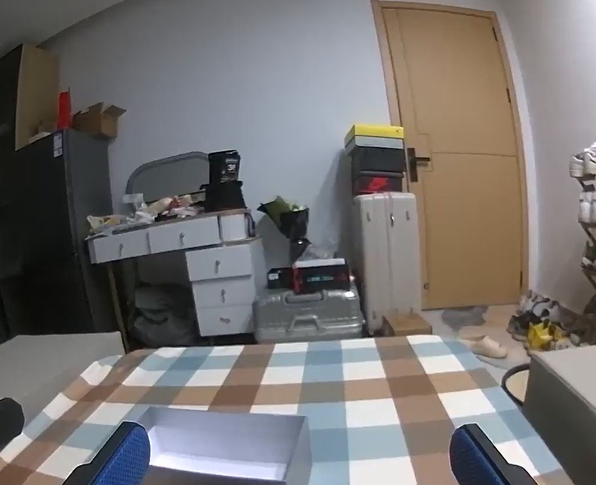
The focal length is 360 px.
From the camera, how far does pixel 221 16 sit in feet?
7.04

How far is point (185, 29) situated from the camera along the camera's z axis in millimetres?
2168

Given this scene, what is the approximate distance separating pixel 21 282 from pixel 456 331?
9.025 feet

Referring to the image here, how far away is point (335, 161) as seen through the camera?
218.6 cm

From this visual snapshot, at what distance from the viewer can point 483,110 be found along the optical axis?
6.822 ft

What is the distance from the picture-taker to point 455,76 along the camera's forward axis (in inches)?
81.76

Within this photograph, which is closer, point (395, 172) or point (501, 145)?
point (395, 172)

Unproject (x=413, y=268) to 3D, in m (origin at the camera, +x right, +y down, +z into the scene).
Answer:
(0.562, 0.115, 1.698)

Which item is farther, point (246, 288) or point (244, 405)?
point (246, 288)

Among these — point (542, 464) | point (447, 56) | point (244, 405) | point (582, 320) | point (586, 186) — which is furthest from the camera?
point (447, 56)

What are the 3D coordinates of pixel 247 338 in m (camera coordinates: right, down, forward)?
(-0.272, 0.510, 1.864)

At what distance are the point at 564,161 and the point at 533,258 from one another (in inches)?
29.05

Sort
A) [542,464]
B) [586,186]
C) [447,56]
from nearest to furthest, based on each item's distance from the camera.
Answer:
1. [542,464]
2. [586,186]
3. [447,56]

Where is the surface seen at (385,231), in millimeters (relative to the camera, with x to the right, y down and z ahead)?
(412, -61, 1684)

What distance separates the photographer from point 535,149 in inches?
79.54

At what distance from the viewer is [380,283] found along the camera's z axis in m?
1.70

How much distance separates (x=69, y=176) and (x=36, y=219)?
1.203 ft

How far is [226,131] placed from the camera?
86.84 inches

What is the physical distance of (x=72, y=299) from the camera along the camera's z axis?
6.060ft

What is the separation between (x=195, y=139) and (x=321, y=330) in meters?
1.49

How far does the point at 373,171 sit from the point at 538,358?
1.49m

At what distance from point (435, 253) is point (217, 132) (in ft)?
5.20
